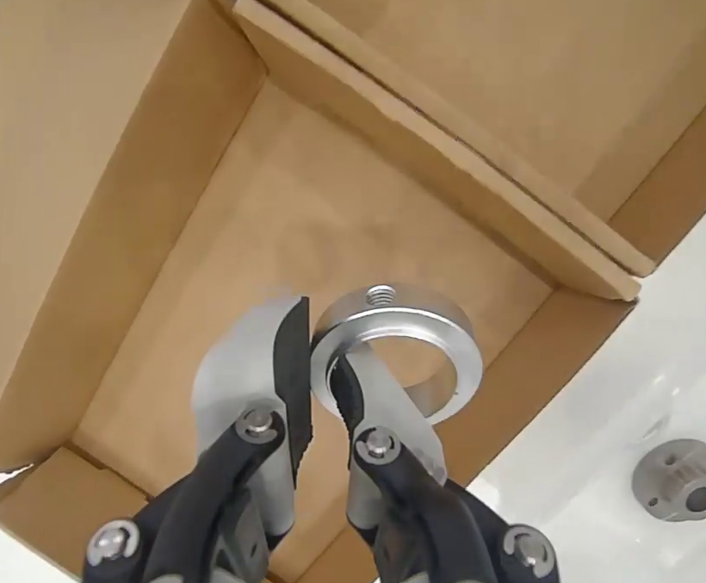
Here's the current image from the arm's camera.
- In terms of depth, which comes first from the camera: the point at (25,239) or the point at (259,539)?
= point at (259,539)
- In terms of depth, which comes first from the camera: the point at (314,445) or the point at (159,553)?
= point at (159,553)
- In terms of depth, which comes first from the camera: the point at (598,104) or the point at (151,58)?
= point at (151,58)
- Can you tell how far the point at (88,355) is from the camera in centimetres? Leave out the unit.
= 24.5
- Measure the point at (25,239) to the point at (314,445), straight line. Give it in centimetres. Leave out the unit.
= 21.9
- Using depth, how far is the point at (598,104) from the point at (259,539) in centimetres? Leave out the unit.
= 25.8
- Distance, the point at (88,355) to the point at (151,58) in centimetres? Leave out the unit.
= 17.5
